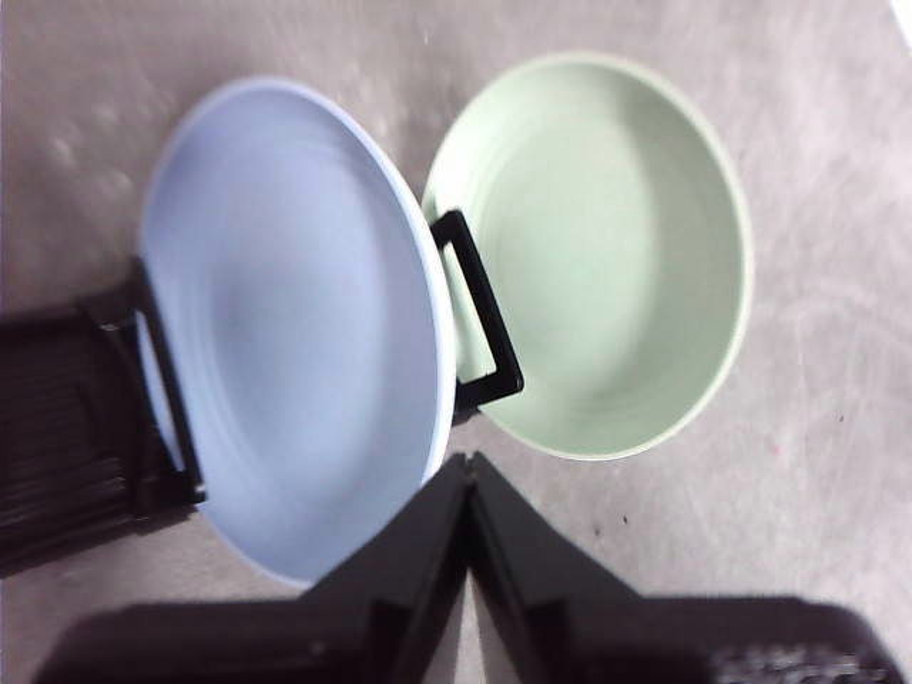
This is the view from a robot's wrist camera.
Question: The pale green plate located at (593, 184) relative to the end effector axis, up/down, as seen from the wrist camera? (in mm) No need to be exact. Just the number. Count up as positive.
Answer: 32

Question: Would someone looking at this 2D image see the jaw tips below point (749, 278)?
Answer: yes

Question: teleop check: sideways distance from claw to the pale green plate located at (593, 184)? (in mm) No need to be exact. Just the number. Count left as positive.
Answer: -62

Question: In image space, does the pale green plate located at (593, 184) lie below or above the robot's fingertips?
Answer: above

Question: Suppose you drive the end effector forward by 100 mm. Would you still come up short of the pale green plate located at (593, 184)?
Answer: yes

